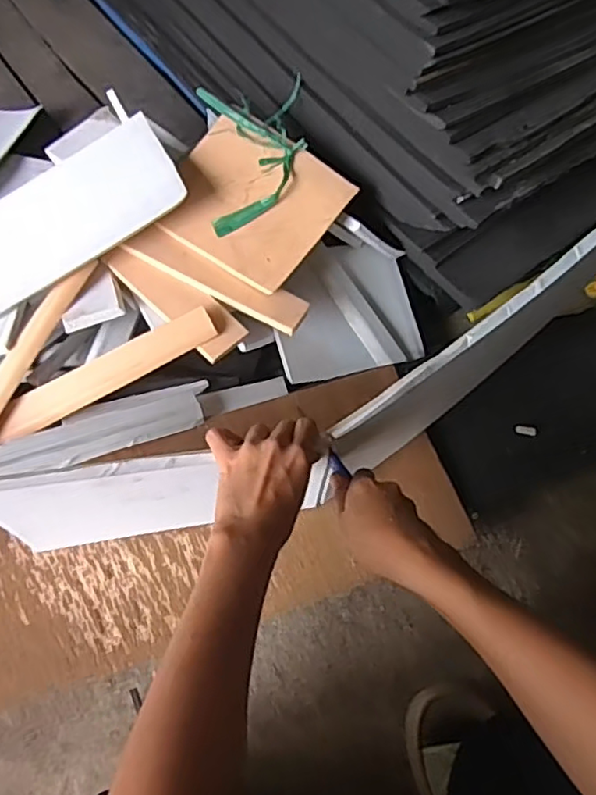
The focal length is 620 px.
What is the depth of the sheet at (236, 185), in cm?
72.0
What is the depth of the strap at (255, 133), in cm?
73.9
